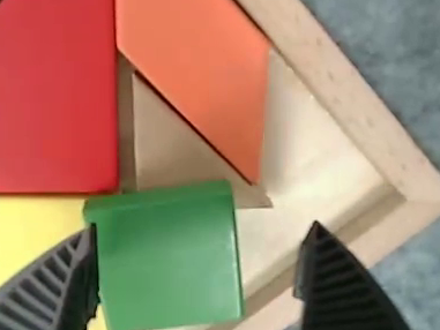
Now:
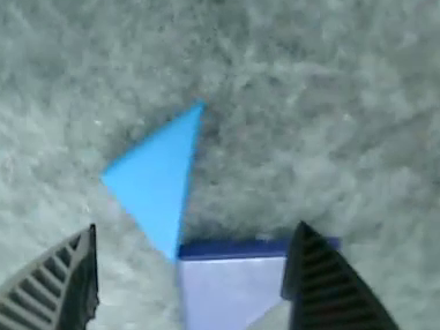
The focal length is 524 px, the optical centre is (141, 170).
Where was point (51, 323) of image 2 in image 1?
on the gripper
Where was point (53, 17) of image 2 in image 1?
out of view
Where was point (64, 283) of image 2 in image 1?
on the gripper
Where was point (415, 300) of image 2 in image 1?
out of view
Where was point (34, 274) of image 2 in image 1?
on the gripper
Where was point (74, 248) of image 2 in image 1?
on the gripper
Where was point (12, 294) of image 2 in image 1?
on the gripper
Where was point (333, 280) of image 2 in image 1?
on the gripper
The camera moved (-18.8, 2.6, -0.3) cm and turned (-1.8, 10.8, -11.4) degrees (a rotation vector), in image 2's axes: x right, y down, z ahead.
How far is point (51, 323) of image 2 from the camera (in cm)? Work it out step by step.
In image 1: it moves with the camera, so can't triangulate
Depth ≈ 9.3 cm
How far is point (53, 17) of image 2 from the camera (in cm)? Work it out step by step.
In image 1: out of view, so can't triangulate
Depth ≈ 13.6 cm
